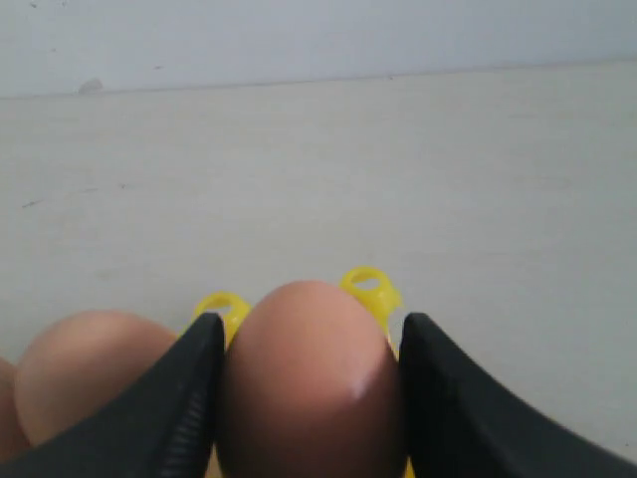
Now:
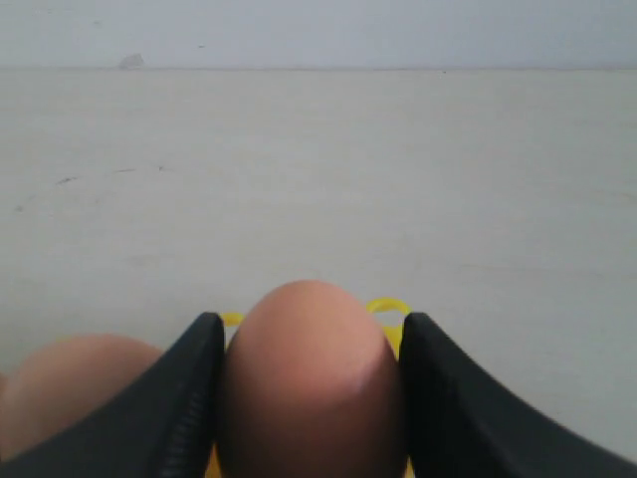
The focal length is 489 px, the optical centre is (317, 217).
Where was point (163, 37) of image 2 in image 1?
[121, 61]
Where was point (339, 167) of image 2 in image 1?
[297, 171]
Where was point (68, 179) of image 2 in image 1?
[32, 202]
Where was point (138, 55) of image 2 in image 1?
[97, 80]
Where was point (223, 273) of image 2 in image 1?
[190, 277]
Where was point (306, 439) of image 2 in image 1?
moved
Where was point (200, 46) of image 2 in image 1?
[157, 67]
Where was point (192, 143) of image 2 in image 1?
[154, 159]
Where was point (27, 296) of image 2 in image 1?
out of view
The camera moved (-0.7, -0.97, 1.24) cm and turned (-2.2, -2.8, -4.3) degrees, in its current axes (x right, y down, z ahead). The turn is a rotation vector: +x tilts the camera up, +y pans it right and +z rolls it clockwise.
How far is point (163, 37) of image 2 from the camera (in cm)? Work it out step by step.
In image 1: (121, 61)
Lens distortion: small
Corrected for the turn = (121, 61) rotated by (2.2, 2.8, 4.3) degrees = (159, 30)
Shift in y = 30 - 37 = -7 px, too small to triangulate
Depth by eye ≈ 34.4 cm
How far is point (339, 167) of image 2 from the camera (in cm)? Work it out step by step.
In image 1: (297, 171)
Lens distortion: small
Corrected for the turn = (297, 171) rotated by (2.2, 2.8, 4.3) degrees = (325, 152)
Shift in y = 152 - 167 = -15 px
Pixels from centre = 152 - 217 = -65 px
Depth = (focal length × move down - pixels from centre × move ahead) / shift = (489 × (-0.97) - (-65) × 1.24) / (-15) = (-474.33 - (-80.6)) / (-15) = -393.73 / (-15) = 26.2 cm
